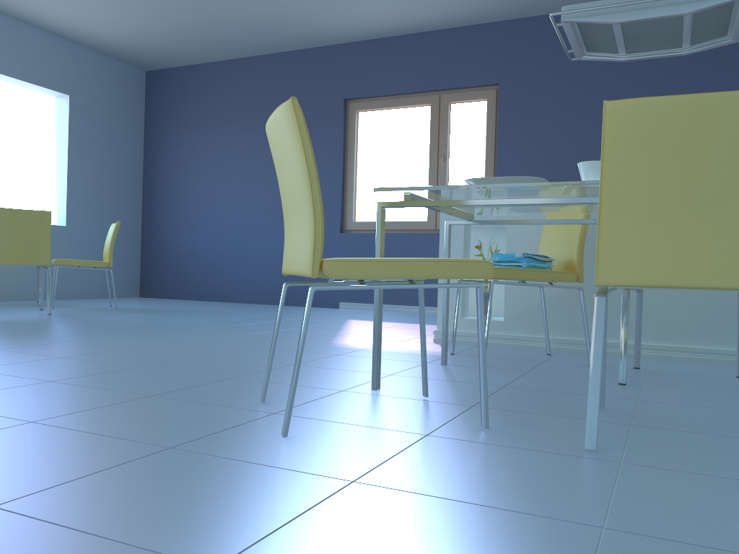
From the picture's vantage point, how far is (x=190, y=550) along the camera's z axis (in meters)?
0.78

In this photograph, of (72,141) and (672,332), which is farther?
(72,141)

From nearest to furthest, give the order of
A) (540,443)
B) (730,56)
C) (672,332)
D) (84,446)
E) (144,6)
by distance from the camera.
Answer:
(84,446), (540,443), (672,332), (730,56), (144,6)

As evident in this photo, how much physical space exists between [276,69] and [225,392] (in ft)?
17.0

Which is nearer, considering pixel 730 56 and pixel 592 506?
pixel 592 506

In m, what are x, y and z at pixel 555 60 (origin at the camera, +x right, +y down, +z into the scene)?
(1.51, -1.76, 5.19)

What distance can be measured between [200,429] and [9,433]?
373mm

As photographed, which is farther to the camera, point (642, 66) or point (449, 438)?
point (642, 66)

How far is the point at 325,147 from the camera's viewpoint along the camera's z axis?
20.0 feet

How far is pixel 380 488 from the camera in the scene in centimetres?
102

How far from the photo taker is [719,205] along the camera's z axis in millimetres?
1212

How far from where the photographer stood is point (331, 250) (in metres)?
6.06

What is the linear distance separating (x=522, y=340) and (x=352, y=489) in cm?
222

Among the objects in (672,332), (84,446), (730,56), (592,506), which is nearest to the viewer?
(592,506)

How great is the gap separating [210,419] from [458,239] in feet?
6.67

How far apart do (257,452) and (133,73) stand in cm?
666

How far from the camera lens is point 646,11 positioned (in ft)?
9.52

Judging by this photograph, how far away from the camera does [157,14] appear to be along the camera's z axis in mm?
5475

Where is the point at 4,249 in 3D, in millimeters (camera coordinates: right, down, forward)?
(-2383, -182, 4181)

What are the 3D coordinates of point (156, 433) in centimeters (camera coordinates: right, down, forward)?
(-44, 32, 132)

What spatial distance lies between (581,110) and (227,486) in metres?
4.81

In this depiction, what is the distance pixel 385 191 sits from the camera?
1.83m

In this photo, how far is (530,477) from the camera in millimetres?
1103
